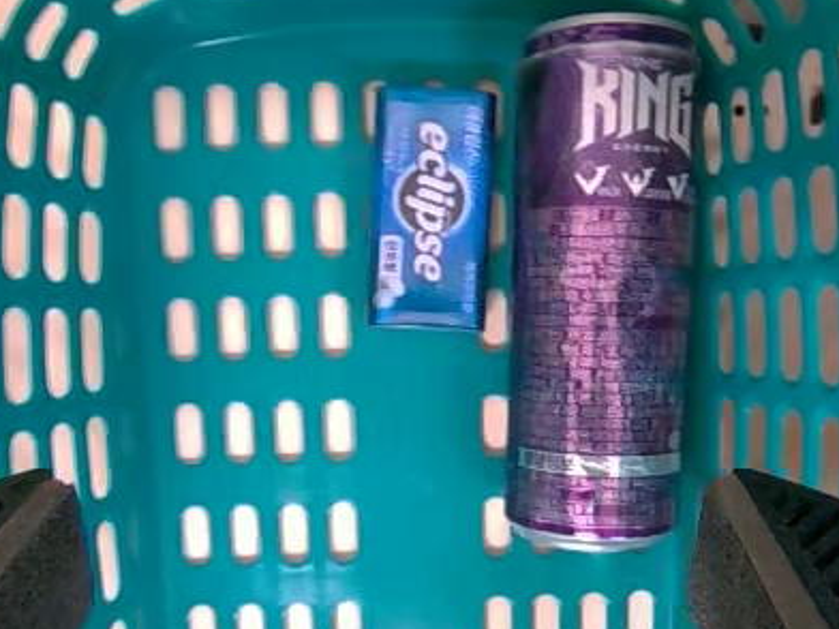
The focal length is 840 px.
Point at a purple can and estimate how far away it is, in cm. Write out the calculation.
Pixel: (604, 285)
Endpoints: (595, 549), (610, 14)
Size in the image = sqrt((610 - 595)**2 + (549 - 14)**2) = 535 px
Real size ~ 15.7 cm
Depth = focal length * real size / size in the image = 840 * 15.7 / 535 = 24.7 cm
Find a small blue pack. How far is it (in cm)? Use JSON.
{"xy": [435, 212], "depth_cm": 27.3}
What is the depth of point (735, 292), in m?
0.26
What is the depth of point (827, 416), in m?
0.22
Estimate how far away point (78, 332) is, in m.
0.26
